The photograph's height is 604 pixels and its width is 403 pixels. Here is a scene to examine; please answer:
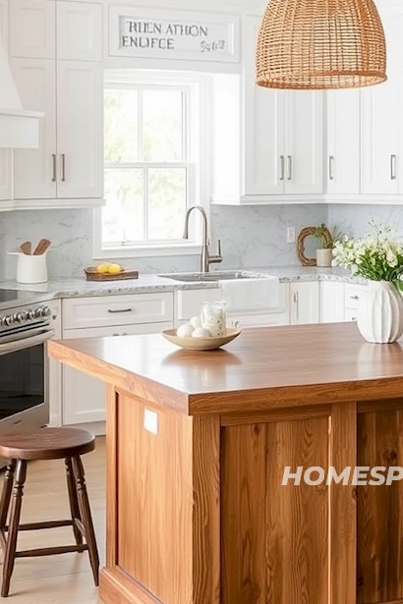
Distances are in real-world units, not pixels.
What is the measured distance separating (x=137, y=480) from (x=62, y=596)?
2.06 ft

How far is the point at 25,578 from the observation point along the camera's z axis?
14.3ft

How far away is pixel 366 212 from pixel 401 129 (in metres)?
0.94

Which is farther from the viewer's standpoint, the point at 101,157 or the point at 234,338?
the point at 101,157

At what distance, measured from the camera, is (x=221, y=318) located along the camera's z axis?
3986 millimetres

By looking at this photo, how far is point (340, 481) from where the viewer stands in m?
3.62

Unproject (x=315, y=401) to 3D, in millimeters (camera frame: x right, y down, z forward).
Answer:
(347, 303, 3427)

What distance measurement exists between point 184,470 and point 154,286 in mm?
3127

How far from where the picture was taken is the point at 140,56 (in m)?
6.68

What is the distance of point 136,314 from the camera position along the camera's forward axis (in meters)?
6.49

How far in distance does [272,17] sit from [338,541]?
5.59ft

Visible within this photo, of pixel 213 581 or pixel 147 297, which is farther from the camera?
pixel 147 297

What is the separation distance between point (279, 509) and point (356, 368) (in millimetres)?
514

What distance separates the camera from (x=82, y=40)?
6.49 meters

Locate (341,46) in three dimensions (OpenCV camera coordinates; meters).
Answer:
(0.44, -0.81, 3.50)

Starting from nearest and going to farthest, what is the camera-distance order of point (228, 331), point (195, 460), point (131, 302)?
point (195, 460) < point (228, 331) < point (131, 302)

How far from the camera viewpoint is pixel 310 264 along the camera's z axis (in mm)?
7651

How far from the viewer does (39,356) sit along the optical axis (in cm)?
608

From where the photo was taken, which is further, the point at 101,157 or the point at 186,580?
the point at 101,157

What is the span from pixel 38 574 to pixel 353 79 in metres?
2.27

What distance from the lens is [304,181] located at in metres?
7.29

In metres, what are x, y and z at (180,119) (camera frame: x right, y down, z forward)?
(-0.14, -1.21, 7.34)

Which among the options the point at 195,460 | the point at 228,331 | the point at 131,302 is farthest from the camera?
the point at 131,302
